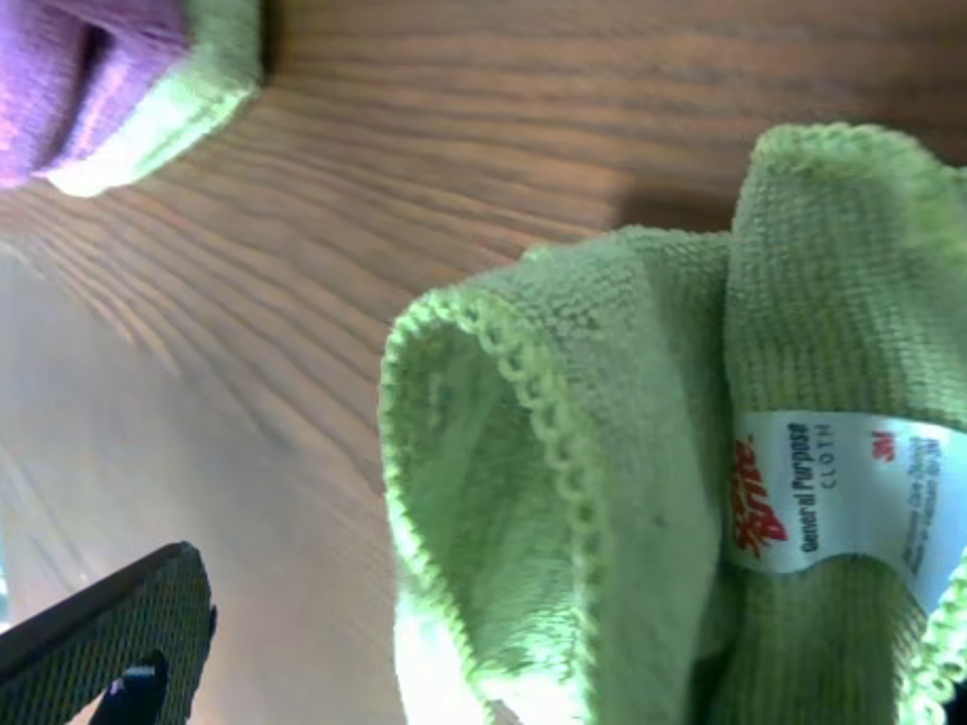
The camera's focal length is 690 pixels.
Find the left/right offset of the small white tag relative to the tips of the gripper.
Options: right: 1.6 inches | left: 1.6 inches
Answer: right: 1.6 inches
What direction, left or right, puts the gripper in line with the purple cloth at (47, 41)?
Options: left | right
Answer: left
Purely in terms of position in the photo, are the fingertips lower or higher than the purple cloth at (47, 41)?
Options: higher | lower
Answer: lower
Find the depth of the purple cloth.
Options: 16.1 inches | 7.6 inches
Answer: 7.6 inches
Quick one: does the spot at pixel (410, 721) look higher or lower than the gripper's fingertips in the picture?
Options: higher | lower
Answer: lower
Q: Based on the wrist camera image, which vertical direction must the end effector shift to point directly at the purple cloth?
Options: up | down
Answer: up
